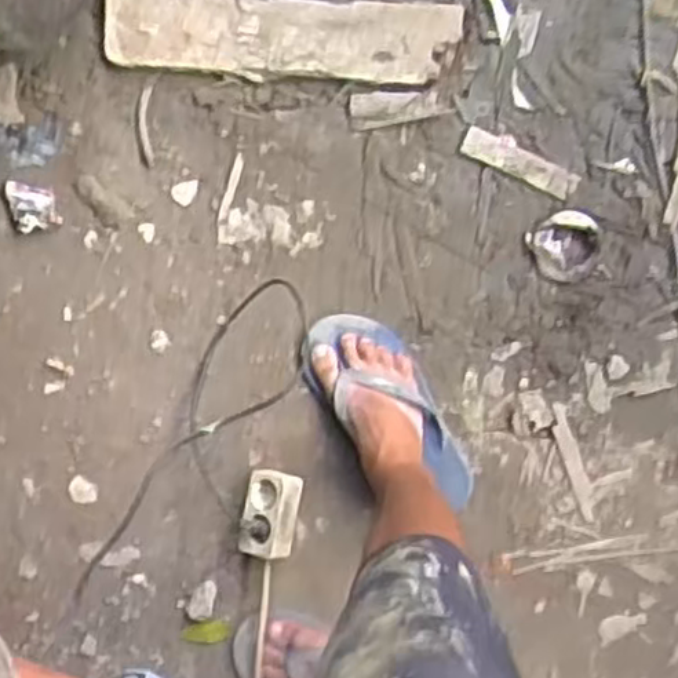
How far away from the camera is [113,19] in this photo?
4.005 ft

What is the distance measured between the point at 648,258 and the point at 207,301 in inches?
21.73

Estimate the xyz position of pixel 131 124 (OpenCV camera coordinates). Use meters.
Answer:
(-0.255, -0.262, 1.240)

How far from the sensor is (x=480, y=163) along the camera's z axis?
4.111 ft

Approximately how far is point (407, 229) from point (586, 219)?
0.22 metres

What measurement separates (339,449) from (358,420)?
0.220 feet

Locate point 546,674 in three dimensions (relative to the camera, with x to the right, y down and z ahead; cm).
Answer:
(28.0, 45.2, 132.4)

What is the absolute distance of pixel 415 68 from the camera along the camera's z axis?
4.027 ft

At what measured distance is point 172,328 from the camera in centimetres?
125.0

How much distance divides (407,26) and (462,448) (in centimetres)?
52.0

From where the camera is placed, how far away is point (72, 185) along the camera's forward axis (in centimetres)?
123.7

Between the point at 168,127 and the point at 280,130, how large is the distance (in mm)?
136

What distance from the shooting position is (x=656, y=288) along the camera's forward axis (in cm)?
126.1

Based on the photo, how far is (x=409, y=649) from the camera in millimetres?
669

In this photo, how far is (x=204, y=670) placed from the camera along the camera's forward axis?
1.25 meters

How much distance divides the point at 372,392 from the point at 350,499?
14.2 cm

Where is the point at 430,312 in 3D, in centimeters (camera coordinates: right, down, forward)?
(11.6, -3.3, 126.9)

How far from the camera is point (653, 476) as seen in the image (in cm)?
130.1
